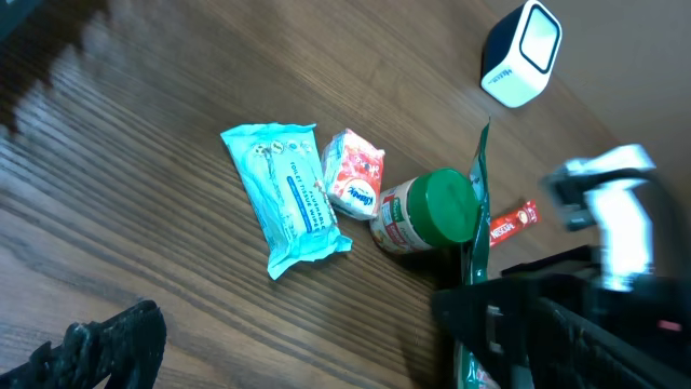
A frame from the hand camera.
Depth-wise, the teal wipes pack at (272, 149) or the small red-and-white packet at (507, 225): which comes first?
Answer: the teal wipes pack
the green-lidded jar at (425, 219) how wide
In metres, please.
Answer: approx. 0.061 metres
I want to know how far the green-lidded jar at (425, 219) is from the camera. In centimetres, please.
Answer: approx. 28.6 centimetres
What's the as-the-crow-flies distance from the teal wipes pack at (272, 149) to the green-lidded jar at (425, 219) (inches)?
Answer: approx. 5.4 inches
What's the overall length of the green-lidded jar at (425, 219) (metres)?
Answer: approx. 0.098 metres
